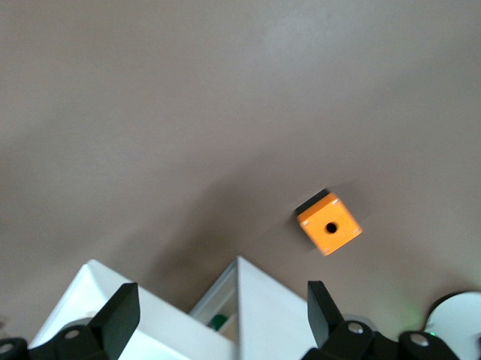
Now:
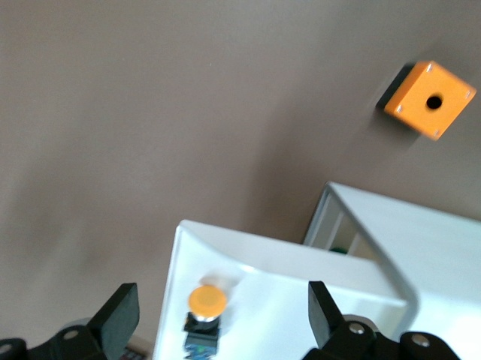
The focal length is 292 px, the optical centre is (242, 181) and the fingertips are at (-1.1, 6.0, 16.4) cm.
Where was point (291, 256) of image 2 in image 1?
[171, 321]
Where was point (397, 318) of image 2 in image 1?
out of view
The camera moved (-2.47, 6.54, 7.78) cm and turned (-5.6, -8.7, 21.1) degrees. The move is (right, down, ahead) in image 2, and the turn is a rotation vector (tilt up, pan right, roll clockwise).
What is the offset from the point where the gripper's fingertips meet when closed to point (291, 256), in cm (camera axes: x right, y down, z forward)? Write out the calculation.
In image 1: (171, 321)
Lens distortion: small
Without the rotation = (171, 321) rotated by (5.6, 8.7, -21.1) degrees = (264, 294)
Disparity in y = 294 - 256 = 38 px
Pixels from centre = 294 - 181 = 113 px
Depth = (focal length * move down - pixels from centre * move ahead) / disparity = (292 * 6.54 - 113 * 7.78) / 38 = (1909.68 - 879.14) / 38 = 1030.54 / 38 = 27.1 cm
Right of the camera = (x - centre x) * depth / focal length = (291 - 242) * 27.1 / 292 = 4.5 cm
Down from the camera = (y - centre y) * depth / focal length = (256 - 181) * 27.1 / 292 = 7.0 cm
Offset = (right, down, depth) - fingertips = (4.5, 7.0, 27.1) - (-1.1, 6.0, 16.4) = (5.6, 1.0, 10.7) cm
Between the fingers? no
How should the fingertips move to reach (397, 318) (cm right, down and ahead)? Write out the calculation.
In image 1: out of view, so can't triangulate
Estimated depth: about 24.7 cm
Right of the camera: about 13.3 cm
Down from the camera: about 11.8 cm
Offset = (right, down, depth) - fingertips = (13.3, 11.8, 24.7) - (-1.1, 6.0, 16.4) = (14.4, 5.8, 8.3) cm
Between the fingers? no
